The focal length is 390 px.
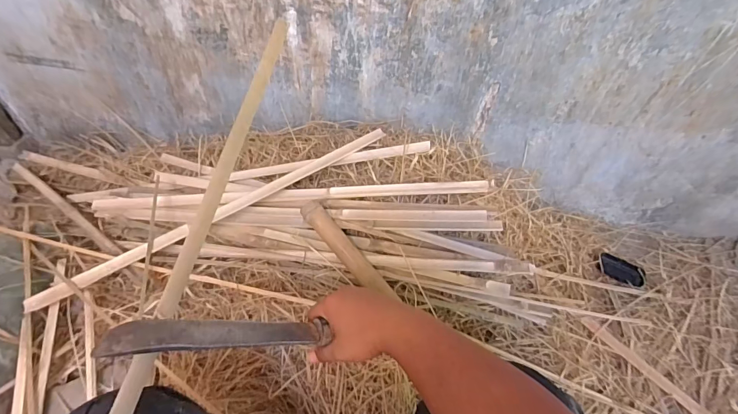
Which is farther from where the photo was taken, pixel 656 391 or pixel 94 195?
pixel 94 195

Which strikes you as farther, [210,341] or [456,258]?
[456,258]

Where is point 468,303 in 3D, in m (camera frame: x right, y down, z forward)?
(0.217, 0.211, 0.856)

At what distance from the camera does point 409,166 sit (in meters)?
0.872

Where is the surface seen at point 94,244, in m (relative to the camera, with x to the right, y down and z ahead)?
(-0.616, 0.084, 0.878)

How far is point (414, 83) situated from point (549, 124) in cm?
30.3

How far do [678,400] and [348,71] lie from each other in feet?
3.054

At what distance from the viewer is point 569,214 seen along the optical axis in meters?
1.001

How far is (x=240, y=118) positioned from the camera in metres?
0.478

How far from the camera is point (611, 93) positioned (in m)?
0.765

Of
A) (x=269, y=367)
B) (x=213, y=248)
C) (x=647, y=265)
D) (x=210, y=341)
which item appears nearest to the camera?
(x=210, y=341)

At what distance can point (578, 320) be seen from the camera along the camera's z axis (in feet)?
2.812

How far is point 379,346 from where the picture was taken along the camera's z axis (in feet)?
1.342

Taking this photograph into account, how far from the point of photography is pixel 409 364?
0.382 metres

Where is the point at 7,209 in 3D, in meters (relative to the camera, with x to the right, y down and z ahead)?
(-0.908, 0.006, 0.985)

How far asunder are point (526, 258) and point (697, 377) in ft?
1.323

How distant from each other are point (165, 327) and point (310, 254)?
45.1 centimetres

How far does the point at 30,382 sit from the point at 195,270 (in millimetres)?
321

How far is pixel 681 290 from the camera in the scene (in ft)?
2.956

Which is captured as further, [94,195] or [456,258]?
[94,195]

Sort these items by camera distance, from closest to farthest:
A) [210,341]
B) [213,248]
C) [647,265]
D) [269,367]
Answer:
[210,341], [269,367], [213,248], [647,265]

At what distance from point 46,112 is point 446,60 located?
1056mm

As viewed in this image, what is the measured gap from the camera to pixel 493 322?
0.823 metres
